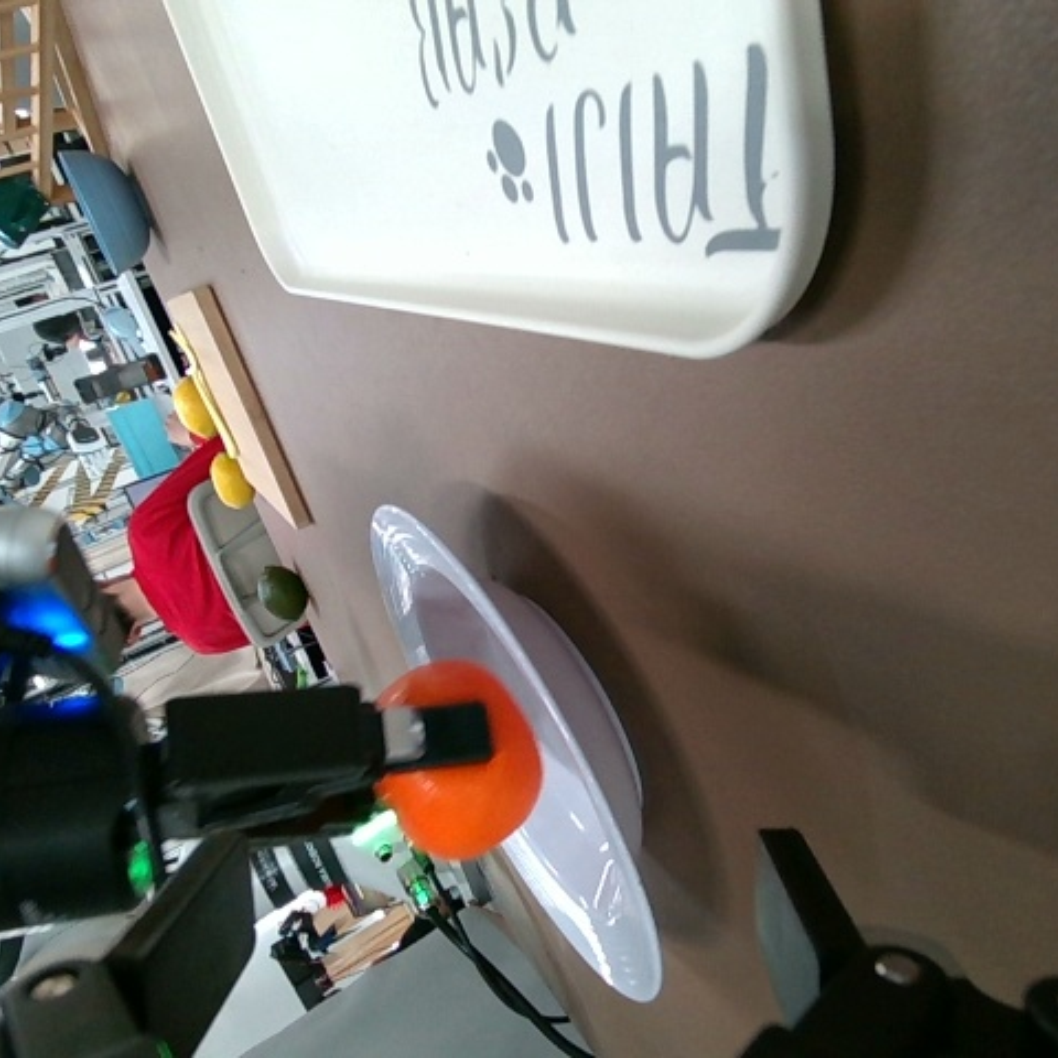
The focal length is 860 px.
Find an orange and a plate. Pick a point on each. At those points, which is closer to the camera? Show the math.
Orange: at (457, 814), depth ≈ 29.0 cm
Plate: at (569, 854), depth ≈ 38.1 cm
Comparison: 29.0 < 38.1
Closer: orange
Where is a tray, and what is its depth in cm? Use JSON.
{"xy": [594, 170], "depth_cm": 17.6}
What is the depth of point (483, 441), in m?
0.311
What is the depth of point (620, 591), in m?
0.263
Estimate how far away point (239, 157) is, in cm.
40.8
